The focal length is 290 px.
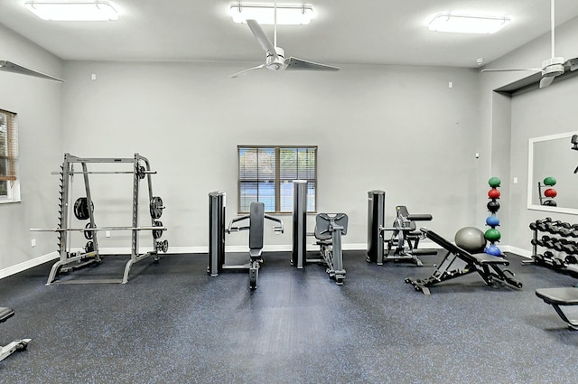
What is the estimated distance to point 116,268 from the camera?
4406mm

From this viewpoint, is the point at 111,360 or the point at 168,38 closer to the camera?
the point at 111,360

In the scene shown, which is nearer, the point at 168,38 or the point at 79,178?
the point at 168,38

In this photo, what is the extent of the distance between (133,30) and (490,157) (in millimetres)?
6294

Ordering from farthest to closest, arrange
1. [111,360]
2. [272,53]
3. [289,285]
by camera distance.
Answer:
[289,285] > [272,53] > [111,360]

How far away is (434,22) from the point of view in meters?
3.88

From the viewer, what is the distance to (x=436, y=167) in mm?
5492

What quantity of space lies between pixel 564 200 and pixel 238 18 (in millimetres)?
5465

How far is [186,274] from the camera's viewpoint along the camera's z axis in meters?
4.12

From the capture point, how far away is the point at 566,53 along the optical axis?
3982 mm

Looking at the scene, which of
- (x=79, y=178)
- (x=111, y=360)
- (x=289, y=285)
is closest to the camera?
(x=111, y=360)

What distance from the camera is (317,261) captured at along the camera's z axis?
4594mm

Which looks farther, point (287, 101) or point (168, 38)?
point (287, 101)

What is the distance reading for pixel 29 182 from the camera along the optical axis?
443 centimetres

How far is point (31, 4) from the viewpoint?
3453 mm

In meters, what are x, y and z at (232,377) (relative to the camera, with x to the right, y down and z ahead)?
(-0.38, 1.26, 1.95)

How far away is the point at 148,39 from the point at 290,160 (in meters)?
2.93

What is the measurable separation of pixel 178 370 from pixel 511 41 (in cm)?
609

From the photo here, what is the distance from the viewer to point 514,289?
138 inches

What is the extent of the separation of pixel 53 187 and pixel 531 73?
25.9 ft

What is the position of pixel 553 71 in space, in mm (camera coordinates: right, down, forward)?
(2631, -1196, 2857)

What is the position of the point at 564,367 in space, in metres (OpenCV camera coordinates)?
(1.97, 1.26, 2.06)

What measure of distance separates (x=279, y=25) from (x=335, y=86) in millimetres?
1717
